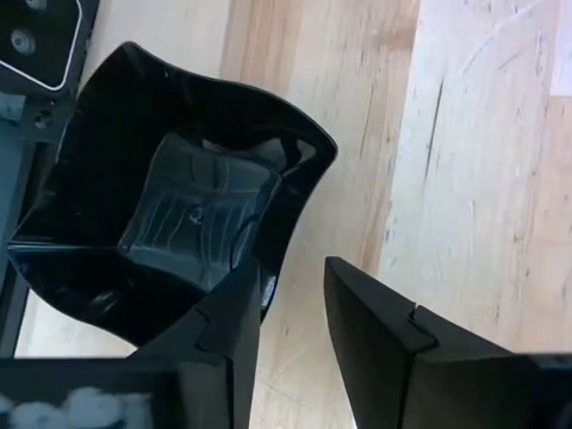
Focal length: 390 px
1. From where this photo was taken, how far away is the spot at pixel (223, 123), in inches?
5 in
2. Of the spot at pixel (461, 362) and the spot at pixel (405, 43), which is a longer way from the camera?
the spot at pixel (405, 43)
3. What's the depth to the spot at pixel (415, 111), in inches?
6 in
